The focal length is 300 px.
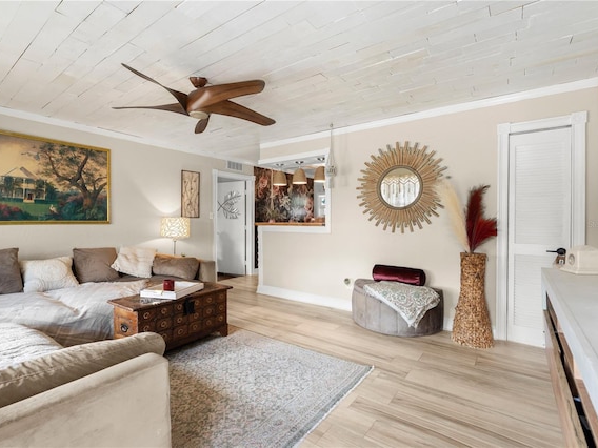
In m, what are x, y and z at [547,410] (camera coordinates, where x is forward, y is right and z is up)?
(1.93, 1.53, -1.16)

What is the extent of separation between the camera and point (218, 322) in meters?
2.93

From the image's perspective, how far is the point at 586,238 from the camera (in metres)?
2.69

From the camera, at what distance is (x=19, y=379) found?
0.89 meters

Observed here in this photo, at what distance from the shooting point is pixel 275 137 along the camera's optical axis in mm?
4474

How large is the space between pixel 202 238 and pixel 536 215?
4.61 metres

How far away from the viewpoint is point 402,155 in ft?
11.7

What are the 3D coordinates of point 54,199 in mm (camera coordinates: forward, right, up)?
(3574, -2987, 302)

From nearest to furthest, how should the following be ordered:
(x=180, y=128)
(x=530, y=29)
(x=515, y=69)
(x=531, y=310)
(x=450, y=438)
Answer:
(x=450, y=438) → (x=530, y=29) → (x=515, y=69) → (x=531, y=310) → (x=180, y=128)

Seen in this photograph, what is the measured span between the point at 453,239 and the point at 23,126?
16.3 ft

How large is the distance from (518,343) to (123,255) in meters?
4.43

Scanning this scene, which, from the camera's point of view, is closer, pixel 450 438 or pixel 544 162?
pixel 450 438

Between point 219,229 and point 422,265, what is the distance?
4.52m

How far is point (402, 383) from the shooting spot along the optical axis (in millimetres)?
2209

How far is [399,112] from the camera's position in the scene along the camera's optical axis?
344 centimetres

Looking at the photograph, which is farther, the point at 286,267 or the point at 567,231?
the point at 286,267

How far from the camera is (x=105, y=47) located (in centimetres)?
209

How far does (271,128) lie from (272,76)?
5.00 feet

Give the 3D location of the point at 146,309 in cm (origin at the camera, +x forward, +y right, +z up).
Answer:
(232, -119, -67)

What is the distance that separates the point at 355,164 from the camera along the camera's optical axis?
156 inches

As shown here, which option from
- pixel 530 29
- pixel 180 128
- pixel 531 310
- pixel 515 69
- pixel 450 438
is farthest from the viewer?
pixel 180 128

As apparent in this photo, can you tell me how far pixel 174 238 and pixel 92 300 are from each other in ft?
6.55
